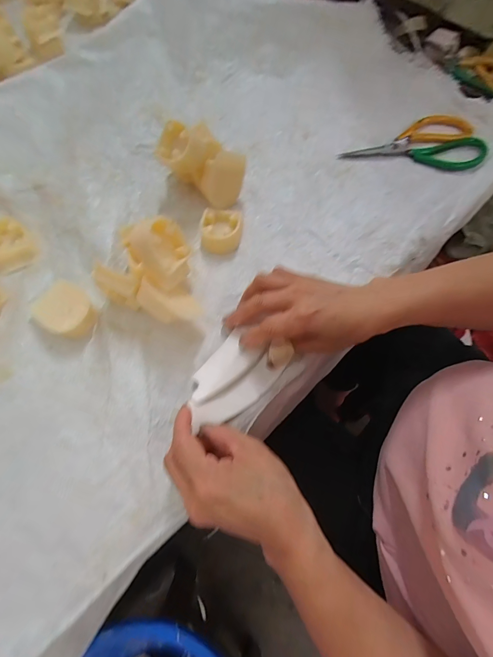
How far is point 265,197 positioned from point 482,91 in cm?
38.2

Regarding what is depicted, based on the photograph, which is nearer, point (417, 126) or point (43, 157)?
point (43, 157)

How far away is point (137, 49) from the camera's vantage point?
1.655ft

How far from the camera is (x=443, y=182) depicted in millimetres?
423

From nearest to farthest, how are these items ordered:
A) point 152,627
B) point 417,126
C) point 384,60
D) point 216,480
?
point 216,480
point 152,627
point 417,126
point 384,60

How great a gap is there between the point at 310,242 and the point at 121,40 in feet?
1.519

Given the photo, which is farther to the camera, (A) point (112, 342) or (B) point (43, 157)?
(B) point (43, 157)

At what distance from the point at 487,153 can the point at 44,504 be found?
65.6cm

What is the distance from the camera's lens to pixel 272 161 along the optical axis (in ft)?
1.442

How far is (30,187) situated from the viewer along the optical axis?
0.394 metres

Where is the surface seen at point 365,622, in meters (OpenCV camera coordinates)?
(0.077, 0.190, 0.208)

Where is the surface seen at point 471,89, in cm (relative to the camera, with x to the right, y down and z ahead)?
(33.9, -36.0, 48.5)

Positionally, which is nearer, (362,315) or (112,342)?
(362,315)

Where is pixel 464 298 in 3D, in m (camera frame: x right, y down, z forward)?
(0.186, -0.025, 0.275)

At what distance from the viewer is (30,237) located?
0.376m

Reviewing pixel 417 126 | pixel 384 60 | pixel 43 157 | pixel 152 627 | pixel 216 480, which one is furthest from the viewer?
pixel 384 60

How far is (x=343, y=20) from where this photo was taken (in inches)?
19.68

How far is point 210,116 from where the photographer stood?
1.594 feet

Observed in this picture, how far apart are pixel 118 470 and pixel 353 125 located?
0.530 metres

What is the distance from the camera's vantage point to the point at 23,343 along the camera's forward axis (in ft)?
1.077

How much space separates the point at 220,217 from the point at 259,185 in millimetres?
85

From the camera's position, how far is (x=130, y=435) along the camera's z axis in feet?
0.953

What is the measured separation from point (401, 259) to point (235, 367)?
0.781ft
